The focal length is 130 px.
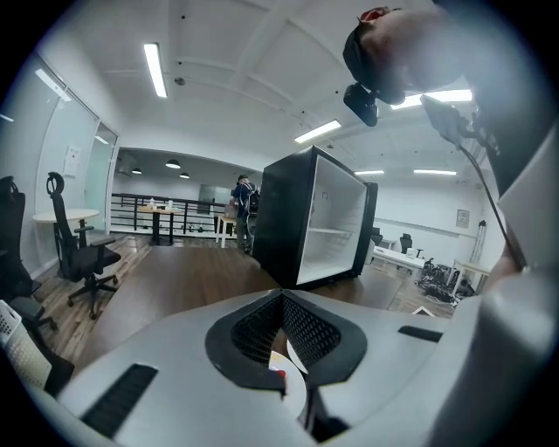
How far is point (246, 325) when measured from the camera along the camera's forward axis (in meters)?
0.067

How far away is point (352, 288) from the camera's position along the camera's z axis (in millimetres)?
508

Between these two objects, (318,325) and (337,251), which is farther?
(337,251)

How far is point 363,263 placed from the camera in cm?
59.8

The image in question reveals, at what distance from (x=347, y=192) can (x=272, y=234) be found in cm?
46.4

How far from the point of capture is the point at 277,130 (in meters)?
3.451

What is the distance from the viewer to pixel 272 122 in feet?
10.486

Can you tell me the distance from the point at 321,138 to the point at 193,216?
4382 mm

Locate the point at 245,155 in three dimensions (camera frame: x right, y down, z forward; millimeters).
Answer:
(-931, -1964, 3397)

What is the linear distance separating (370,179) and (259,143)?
4299mm

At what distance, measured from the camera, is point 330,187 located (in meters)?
0.697

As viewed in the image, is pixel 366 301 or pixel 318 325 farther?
pixel 366 301

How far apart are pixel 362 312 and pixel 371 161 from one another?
528.3cm

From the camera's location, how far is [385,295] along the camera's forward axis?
44.6 cm

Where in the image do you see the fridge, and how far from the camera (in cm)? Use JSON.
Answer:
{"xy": [318, 218], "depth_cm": 71.9}

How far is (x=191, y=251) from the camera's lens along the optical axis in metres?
0.639

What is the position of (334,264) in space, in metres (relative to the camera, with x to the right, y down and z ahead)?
(0.280, 0.201, 0.631)

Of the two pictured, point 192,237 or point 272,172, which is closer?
point 272,172
